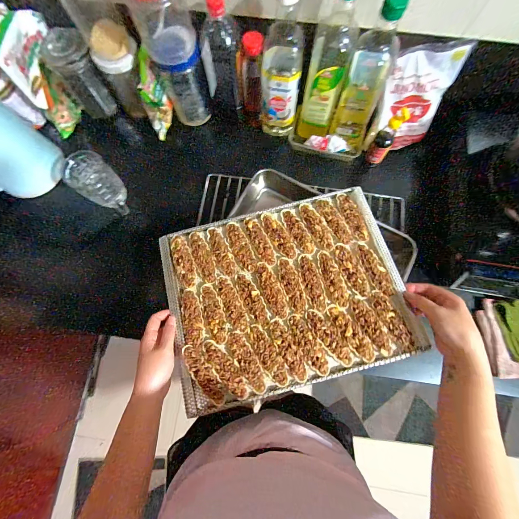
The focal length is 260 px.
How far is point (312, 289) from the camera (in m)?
0.44
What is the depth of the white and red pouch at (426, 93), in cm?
55.3
